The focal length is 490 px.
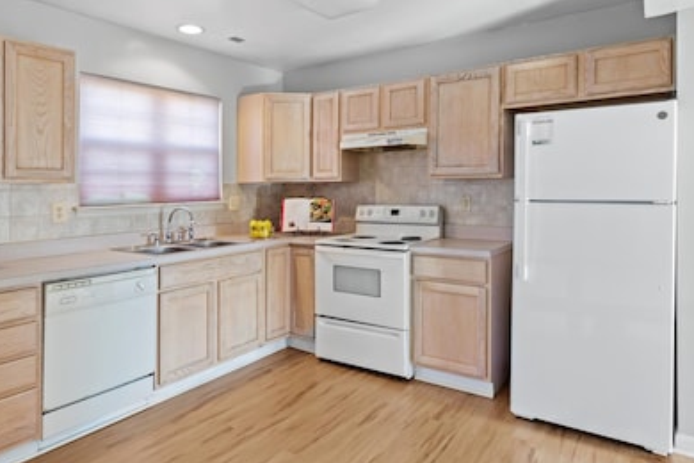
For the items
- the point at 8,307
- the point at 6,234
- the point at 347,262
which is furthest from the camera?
the point at 347,262

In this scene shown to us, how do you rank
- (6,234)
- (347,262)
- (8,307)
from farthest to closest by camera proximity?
(347,262)
(6,234)
(8,307)

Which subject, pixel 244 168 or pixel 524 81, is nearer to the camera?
pixel 524 81

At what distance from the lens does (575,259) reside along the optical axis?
106 inches

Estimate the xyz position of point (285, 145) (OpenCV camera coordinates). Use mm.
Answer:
(-547, -773, 4227)

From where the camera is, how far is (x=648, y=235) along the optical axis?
2.51m

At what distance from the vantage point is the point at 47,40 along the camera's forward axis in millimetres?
2899

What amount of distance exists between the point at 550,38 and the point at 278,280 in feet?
8.90

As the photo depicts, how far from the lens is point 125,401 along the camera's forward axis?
2.86 m

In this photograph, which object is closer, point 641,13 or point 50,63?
point 50,63

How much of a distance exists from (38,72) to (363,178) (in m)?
2.60

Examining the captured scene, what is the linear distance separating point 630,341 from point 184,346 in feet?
8.46

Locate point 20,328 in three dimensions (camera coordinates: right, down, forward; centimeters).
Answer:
(-156, 45, 232)

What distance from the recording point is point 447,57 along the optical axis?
12.7ft

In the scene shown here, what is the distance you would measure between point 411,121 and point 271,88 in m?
1.67

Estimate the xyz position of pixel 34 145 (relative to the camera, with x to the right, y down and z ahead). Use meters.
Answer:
(-1.70, -0.47, 2.56)

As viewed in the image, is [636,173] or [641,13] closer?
[636,173]

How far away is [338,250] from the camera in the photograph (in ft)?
12.1

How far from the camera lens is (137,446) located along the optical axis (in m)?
2.62

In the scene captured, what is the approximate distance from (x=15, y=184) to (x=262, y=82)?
95.7 inches

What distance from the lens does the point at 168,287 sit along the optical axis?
3.06 m

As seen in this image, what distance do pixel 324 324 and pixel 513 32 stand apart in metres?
2.61

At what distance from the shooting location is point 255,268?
146 inches
